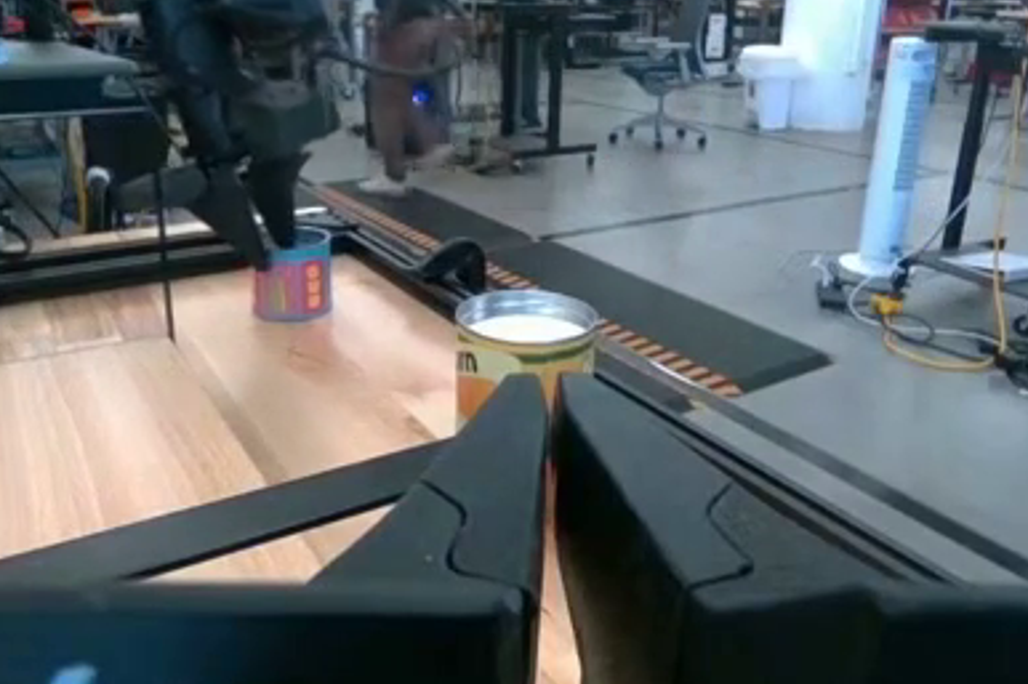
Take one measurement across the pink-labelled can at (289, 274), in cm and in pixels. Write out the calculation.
Actual size: about 5.6 cm
Edges: (257, 274), (331, 274)
Size in pixels = 331 - 257 = 74 px
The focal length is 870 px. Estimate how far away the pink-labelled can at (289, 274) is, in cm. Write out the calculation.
Depth = focal length * actual size / size in pixels = 870 * 5.6 / 74 = 65.8 cm
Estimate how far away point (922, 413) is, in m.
2.463
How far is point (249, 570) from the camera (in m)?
0.365
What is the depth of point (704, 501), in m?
0.070
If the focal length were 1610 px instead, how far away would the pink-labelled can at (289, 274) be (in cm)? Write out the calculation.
Depth = focal length * actual size / size in pixels = 1610 * 5.6 / 74 = 121.8 cm
